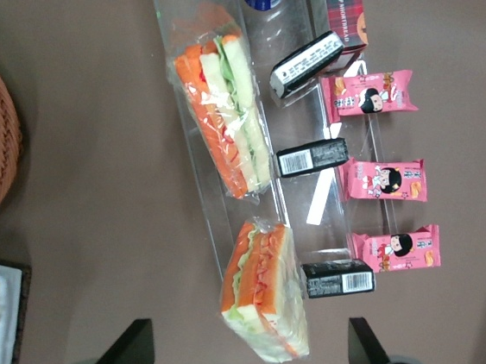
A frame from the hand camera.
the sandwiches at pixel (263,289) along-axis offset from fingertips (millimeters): 91
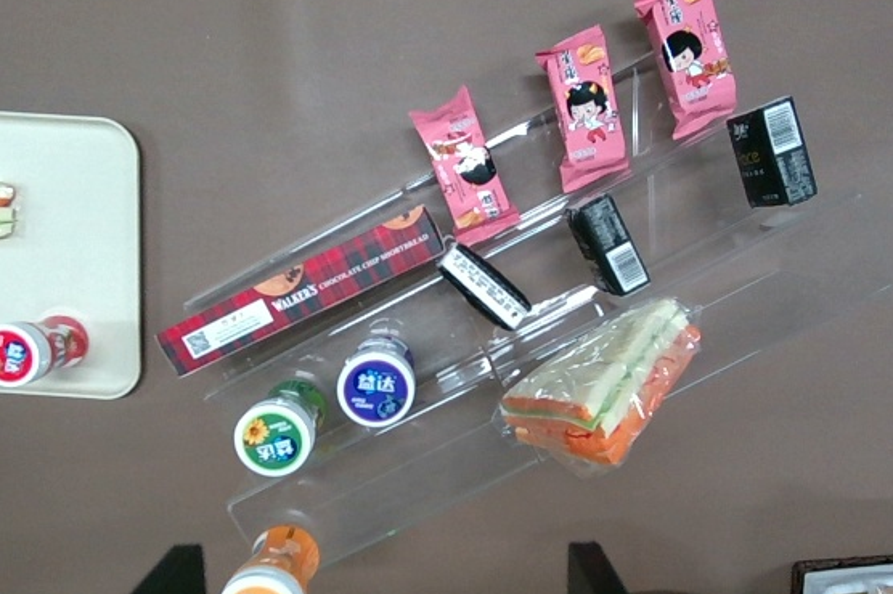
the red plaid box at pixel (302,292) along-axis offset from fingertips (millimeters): 337
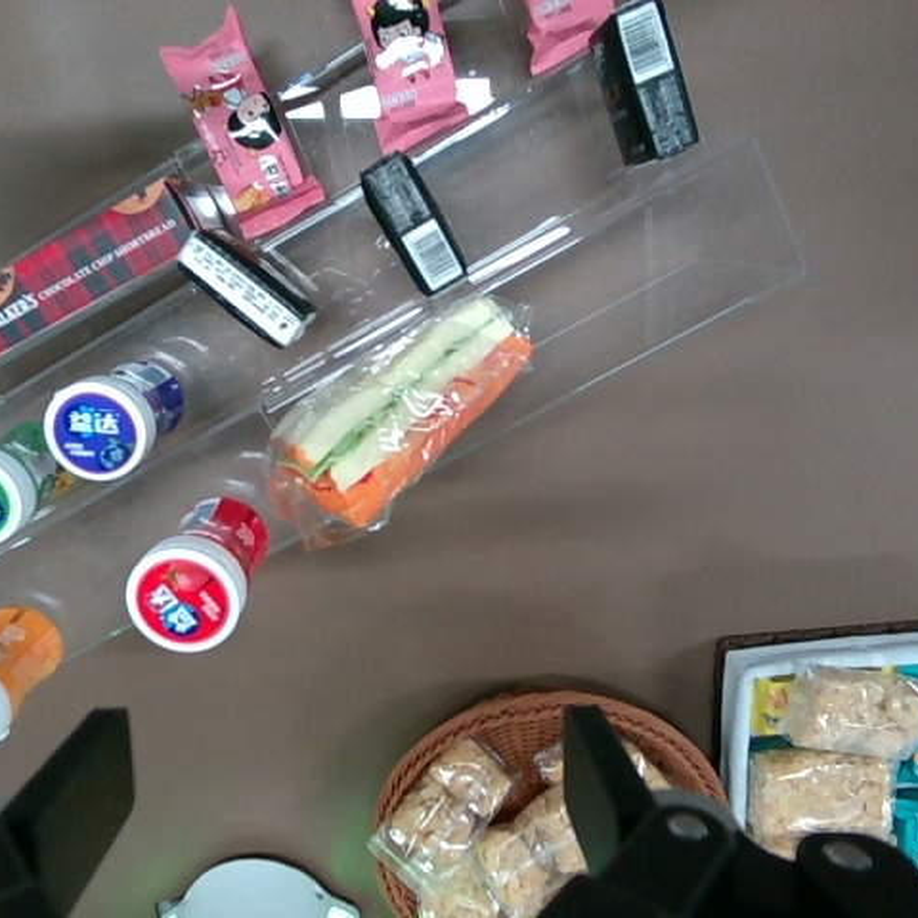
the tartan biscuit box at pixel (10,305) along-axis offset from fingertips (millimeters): 289
